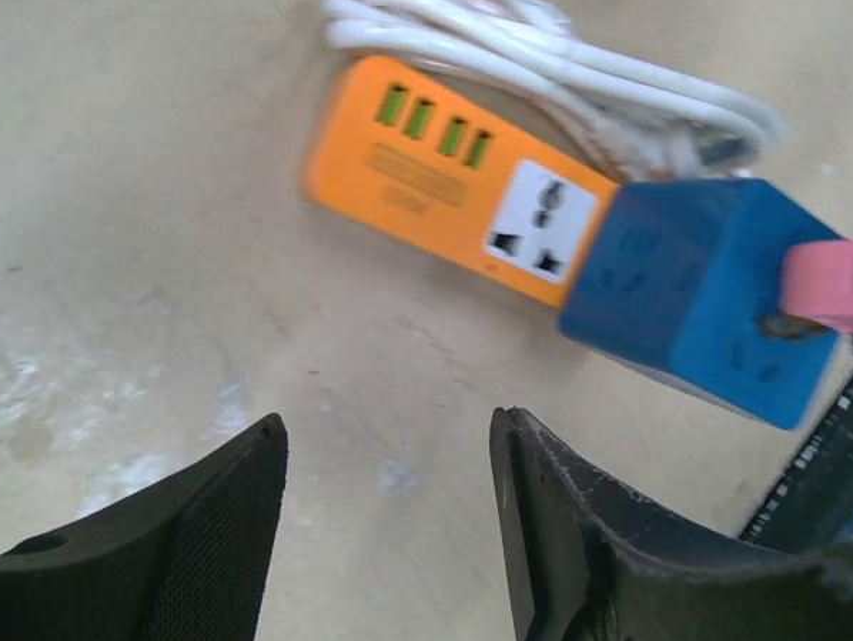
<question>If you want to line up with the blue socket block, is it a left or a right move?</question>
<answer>right</answer>
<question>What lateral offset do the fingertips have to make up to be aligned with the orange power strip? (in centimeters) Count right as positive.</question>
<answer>0.6</answer>
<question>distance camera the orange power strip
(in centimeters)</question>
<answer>19.4</answer>
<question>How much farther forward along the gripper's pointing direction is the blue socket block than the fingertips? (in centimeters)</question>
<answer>3.9</answer>
